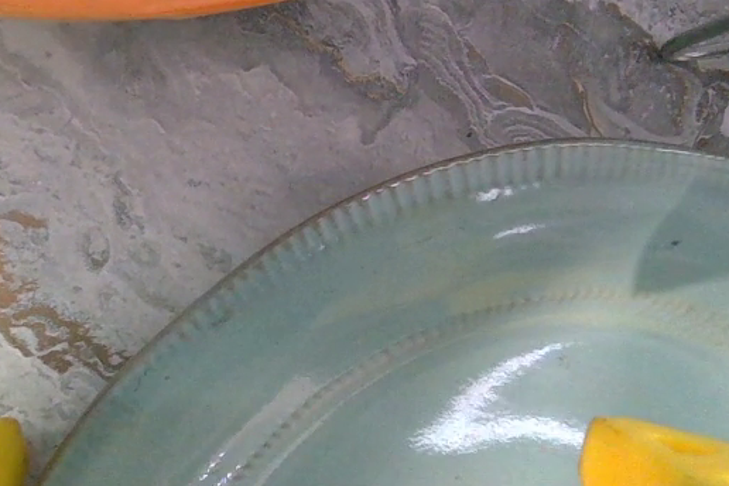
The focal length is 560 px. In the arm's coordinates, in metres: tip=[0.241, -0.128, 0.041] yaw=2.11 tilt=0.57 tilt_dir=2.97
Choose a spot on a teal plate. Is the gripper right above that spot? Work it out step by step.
Teal plate: at (372, 403)
Spot straight below the gripper: (277, 423)
Error right in the picture ≈ 0.022 m
Error up in the picture ≈ 0.001 m
Picture right, in the arm's axes = (cos(yaw), sin(yaw)) = (cos(2.11), sin(2.11)) = (-0.513, 0.858)
Picture up, in the arm's axes = (-sin(yaw), cos(yaw)) = (-0.858, -0.513)
Move = error right * picture right + error up * picture up = 0.022 * (-0.513, 0.858) + 0.001 * (-0.858, -0.513) = (-0.012, 0.018) m
Goal = tip + move = (0.241, -0.128) + (-0.012, 0.018) = (0.229, -0.110) m
Length of the move = sqrt((-0.012)^2 + 0.018^2) = 0.022 m
Lined up (within 0.02 m)? 0.022 >= 0.02, so no
